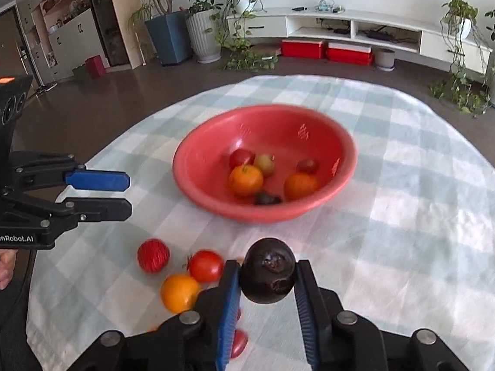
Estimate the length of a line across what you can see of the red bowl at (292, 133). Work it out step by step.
True size ≈ 18.5 cm
Opposite edges: (172, 163), (355, 163)
Size in pixels = 355 − 172 = 183 px
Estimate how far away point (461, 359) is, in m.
0.149
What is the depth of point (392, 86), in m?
1.516
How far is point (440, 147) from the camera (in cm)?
33.6
